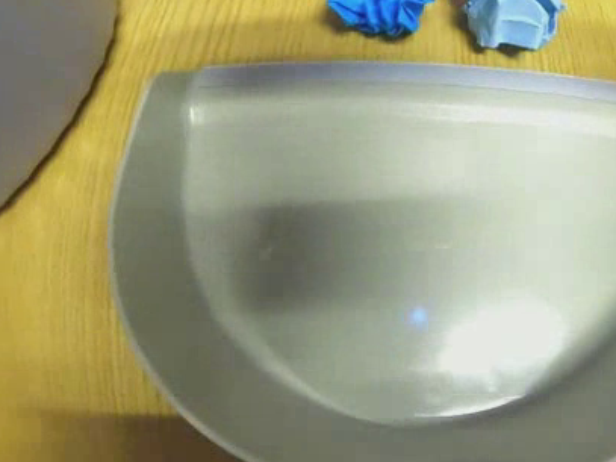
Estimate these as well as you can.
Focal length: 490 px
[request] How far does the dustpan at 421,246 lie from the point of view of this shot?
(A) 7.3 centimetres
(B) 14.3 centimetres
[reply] B
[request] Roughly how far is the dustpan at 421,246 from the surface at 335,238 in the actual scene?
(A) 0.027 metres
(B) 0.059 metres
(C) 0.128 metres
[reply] A
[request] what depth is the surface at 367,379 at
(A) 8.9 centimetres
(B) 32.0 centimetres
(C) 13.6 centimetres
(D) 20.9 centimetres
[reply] C
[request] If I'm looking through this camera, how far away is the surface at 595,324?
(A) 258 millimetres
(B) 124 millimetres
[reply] B
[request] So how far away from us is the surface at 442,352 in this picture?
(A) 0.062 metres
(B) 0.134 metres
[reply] B
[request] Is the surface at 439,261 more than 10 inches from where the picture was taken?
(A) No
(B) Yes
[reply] A
